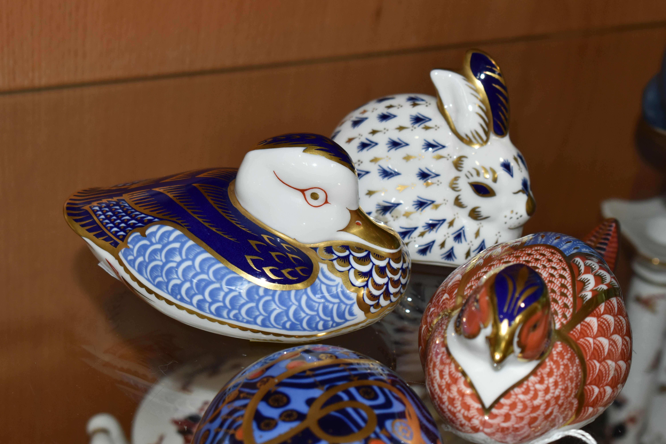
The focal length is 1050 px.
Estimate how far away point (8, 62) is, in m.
0.412
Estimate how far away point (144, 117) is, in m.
0.445
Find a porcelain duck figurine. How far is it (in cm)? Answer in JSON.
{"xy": [251, 242], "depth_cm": 31.4}
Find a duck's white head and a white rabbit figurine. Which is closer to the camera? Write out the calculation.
Duck's white head: at (308, 192), depth ≈ 31.7 cm
White rabbit figurine: at (442, 163), depth ≈ 35.2 cm
Depths: 31.7 < 35.2
Answer: duck's white head
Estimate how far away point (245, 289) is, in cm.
30.8
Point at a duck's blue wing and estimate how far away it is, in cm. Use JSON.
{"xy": [196, 222], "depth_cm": 31.6}
